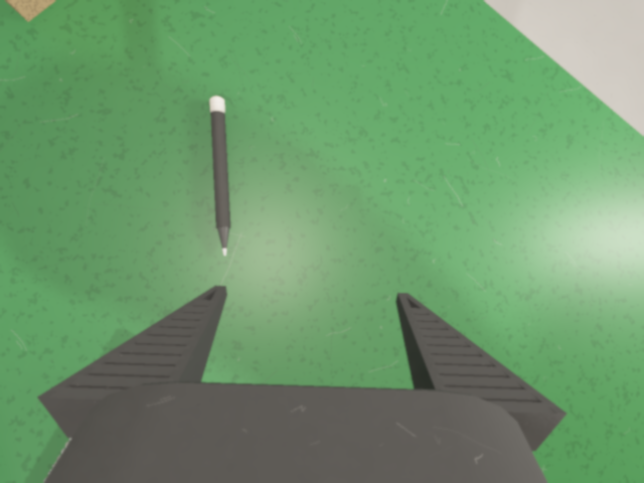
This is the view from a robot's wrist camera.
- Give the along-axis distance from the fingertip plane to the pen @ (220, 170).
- 67 mm or so.
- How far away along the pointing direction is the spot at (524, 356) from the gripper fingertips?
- Roughly 28 mm ahead of the tips.
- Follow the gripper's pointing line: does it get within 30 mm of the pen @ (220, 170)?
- No
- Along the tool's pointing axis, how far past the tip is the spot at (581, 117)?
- 128 mm.
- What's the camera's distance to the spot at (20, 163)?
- 163 mm.
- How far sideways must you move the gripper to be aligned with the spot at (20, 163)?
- Just about 150 mm to the left.
